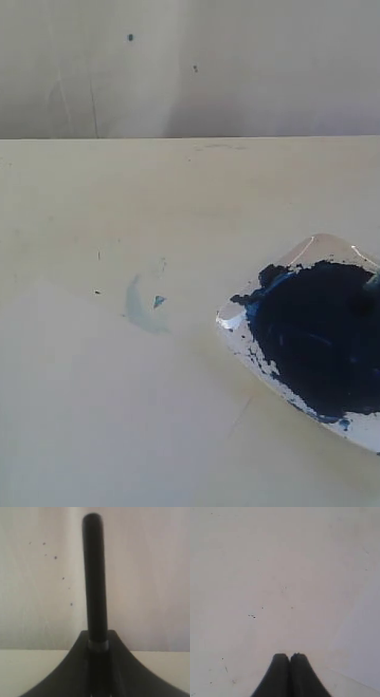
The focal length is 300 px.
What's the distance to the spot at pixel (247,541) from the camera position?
It's 43.6 cm away.
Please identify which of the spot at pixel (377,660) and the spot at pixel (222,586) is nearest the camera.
I'd say the spot at pixel (377,660).
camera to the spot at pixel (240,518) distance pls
It's 48.9 cm away.
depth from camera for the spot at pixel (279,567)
38.6 cm from the camera.
